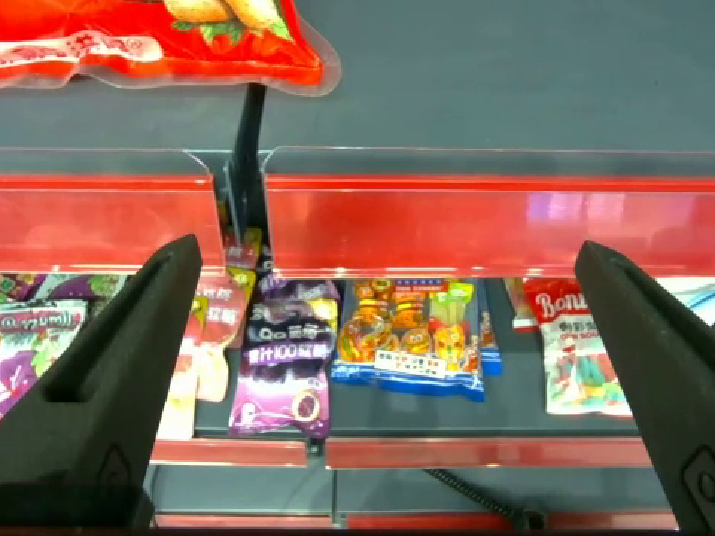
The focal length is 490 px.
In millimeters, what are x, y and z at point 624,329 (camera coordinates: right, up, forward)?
(56, -13, 103)

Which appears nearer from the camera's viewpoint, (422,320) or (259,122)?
(259,122)

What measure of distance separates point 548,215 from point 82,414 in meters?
0.154

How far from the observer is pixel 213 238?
0.181 meters

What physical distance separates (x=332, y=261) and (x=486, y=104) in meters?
0.083

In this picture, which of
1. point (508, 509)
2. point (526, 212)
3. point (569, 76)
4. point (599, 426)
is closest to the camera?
point (526, 212)

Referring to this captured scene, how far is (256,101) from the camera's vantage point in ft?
0.638

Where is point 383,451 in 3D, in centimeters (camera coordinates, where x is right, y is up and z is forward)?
(2.7, -19.2, 50.7)

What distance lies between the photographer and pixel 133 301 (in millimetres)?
98

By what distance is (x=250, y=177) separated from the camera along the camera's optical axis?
0.183 metres

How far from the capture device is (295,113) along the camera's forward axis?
0.183 metres

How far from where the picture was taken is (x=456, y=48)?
0.207m

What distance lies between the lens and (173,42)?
0.189 meters

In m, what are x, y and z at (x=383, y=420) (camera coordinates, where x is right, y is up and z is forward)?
(0.027, -0.159, 0.507)

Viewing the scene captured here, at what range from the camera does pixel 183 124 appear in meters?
0.181

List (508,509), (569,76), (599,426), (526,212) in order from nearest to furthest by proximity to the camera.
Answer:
1. (526,212)
2. (569,76)
3. (599,426)
4. (508,509)

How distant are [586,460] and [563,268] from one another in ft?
1.399

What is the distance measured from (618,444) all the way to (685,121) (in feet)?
1.415

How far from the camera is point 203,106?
0.611ft

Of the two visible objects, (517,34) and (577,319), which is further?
(577,319)

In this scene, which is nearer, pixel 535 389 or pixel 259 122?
pixel 259 122

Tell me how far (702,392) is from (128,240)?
0.178m

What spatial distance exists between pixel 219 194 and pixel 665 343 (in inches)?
5.64
